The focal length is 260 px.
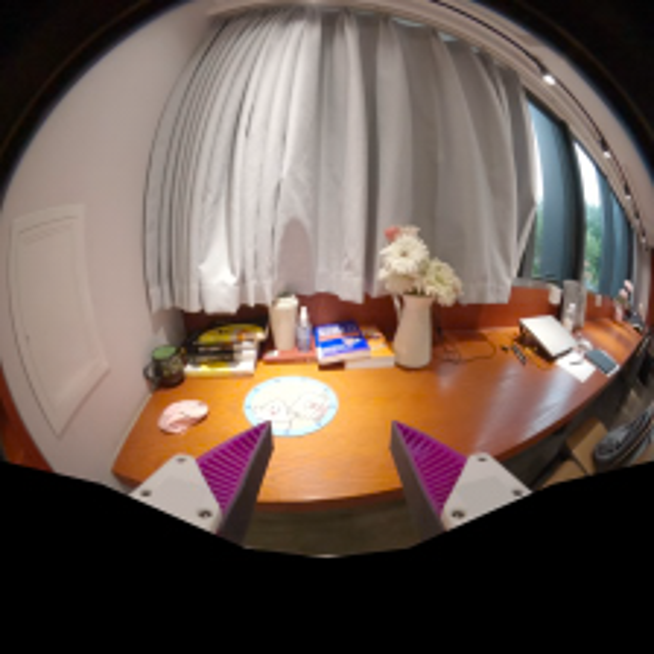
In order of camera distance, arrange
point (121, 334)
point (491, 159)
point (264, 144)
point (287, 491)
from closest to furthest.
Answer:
1. point (287, 491)
2. point (121, 334)
3. point (264, 144)
4. point (491, 159)

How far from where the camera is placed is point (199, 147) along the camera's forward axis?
46.9 cm

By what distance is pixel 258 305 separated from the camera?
0.834m

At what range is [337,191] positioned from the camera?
0.684 m

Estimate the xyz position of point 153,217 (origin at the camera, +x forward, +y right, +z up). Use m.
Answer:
(0.524, -0.474, 0.295)

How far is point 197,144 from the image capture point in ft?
1.518

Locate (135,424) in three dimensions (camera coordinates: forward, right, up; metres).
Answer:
(0.450, -0.466, -0.240)

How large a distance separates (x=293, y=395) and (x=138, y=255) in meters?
0.553

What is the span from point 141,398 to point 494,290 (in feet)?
3.799

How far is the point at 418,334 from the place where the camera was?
0.696 meters

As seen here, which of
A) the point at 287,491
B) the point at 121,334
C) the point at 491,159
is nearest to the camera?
the point at 287,491

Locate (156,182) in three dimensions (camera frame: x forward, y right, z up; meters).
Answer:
(0.491, -0.470, 0.394)

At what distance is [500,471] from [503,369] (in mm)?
794

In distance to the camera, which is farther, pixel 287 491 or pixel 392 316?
pixel 392 316

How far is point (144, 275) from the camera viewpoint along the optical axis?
1.821 feet

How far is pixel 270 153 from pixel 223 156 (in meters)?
0.122

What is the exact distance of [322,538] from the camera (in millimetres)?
845

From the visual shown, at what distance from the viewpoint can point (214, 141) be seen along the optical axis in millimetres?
471

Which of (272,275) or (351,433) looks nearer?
(351,433)

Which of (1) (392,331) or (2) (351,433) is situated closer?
(2) (351,433)

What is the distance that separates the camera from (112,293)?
41.4 centimetres

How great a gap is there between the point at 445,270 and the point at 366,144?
1.305 feet

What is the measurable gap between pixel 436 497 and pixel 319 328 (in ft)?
2.613
